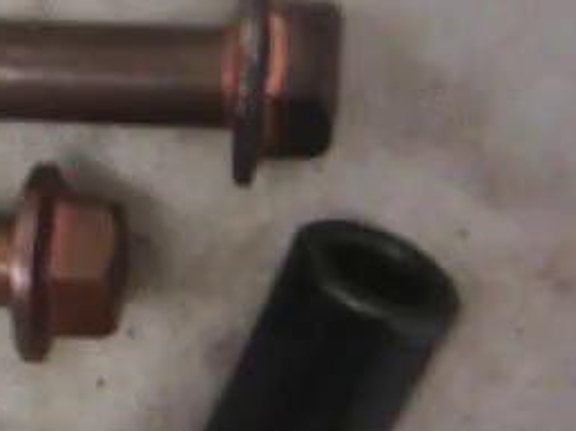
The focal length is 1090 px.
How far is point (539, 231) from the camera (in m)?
0.129
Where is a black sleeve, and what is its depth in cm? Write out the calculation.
Position in the image: (324, 389)
Edges: (241, 352), (393, 428)
Span in pixels = √((393 − 241)² + (428 − 352)²) = 170 px
Actual span ≈ 1.9 cm
Distance = focal length × actual span / span in pixels = 1090 × 1.9 / 170 = 12.2 cm
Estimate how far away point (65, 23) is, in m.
0.115
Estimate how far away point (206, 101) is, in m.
0.111
